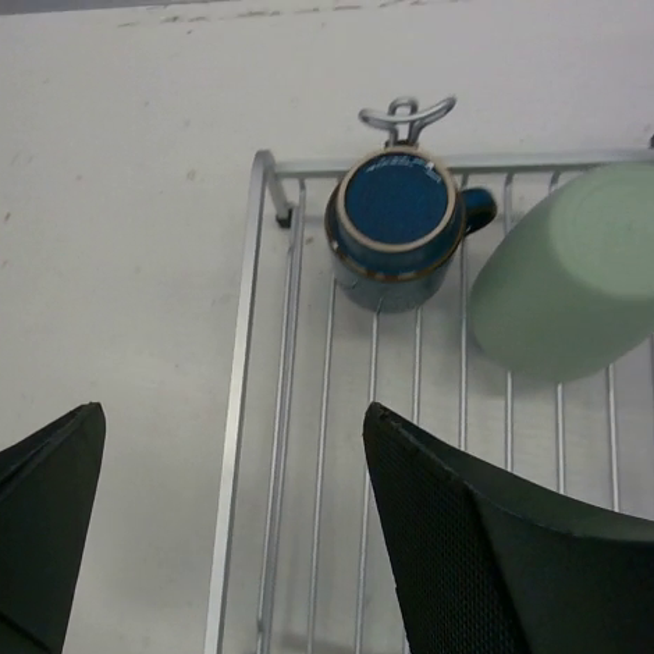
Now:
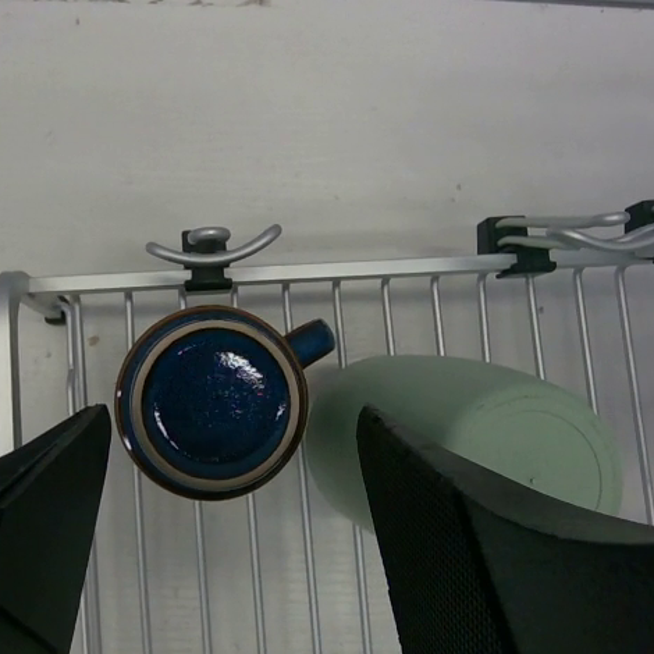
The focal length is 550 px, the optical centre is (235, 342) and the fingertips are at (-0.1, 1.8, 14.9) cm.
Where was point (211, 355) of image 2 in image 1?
[393, 170]
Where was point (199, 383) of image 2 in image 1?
[383, 187]
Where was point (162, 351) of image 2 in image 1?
[358, 167]
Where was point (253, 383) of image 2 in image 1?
[422, 187]
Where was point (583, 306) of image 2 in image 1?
out of view
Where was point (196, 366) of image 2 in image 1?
[382, 176]
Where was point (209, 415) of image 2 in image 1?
[388, 206]
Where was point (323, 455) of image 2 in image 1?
[484, 312]
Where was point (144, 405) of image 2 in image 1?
[344, 198]
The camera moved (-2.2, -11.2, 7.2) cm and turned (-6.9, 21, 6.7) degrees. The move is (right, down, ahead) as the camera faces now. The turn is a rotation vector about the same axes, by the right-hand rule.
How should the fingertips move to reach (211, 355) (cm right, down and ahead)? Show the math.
In image 1: (393, 170)
Lens distortion: small
Without the rotation = (393, 170) rotated by (6.9, -21, -6.7) degrees = (165, 94)
Shift in y = 94 − 355 = -261 px
Pixels from centre = 94 − 342 = -248 px
Depth = (focal length × move down − pixels from centre × move ahead) ÷ shift = (550 × (-11.2) − (-248) × 7.2) ÷ (-261) = (-6160 − (-1785.6)) ÷ (-261) = -4374.4 ÷ (-261) = 16.8 cm
Right of the camera = (x − centre x) × depth ÷ focal length = (211 − 235) × 16.8 ÷ 550 = -0.7 cm
Down from the camera = (y − centre y) × depth ÷ focal length = (355 − 342) × 16.8 ÷ 550 = 0.4 cm
Offset = (right, down, depth) − fingertips = (-0.7, 0.4, 16.8) − (-0.1, 1.8, 14.9) = (-0.6, -1.4, 1.9) cm
Between the fingers? no
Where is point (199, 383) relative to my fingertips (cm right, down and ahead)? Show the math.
In image 1: (383, 187)
Lens distortion: small
Without the rotation = (383, 187) rotated by (6.9, -21, -6.7) degrees = (157, 112)
Shift in y = 112 − 383 = -271 px
Pixels from centre = 112 − 342 = -230 px
Depth = (focal length × move down − pixels from centre × move ahead) ÷ shift = (550 × (-11.2) − (-230) × 7.2) ÷ (-271) = (-6160 − (-1656)) ÷ (-271) = -4504 ÷ (-271) = 16.6 cm
Right of the camera = (x − centre x) × depth ÷ focal length = (199 − 235) × 16.6 ÷ 550 = -1.1 cm
Down from the camera = (y − centre y) × depth ÷ focal length = (383 − 342) × 16.6 ÷ 550 = 1.2 cm
Offset = (right, down, depth) − fingertips = (-1.1, 1.2, 16.6) − (-0.1, 1.8, 14.9) = (-1.0, -0.6, 1.7) cm
Between the fingers? maybe
